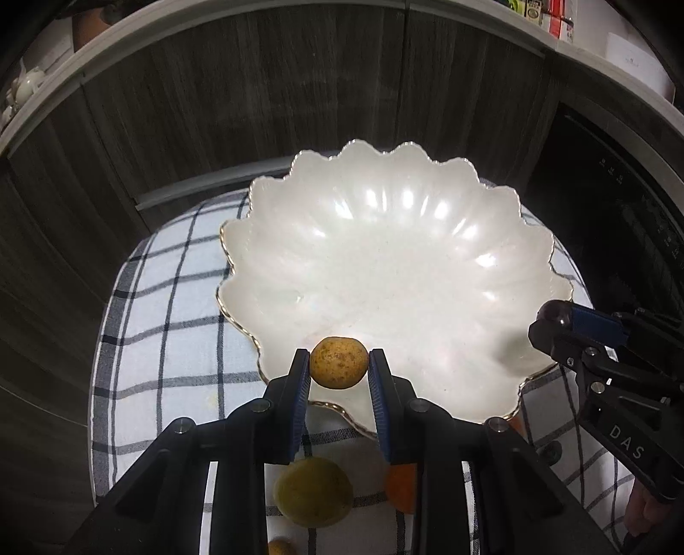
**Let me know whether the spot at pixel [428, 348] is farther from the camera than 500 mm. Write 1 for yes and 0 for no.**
0

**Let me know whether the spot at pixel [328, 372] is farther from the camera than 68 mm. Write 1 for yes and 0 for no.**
1

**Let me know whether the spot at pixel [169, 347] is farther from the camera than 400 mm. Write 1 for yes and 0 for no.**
0

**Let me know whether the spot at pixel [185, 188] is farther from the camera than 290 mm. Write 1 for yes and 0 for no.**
1

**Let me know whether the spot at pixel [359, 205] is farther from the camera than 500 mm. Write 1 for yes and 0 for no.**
0

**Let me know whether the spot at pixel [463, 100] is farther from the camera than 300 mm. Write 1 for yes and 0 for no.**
1

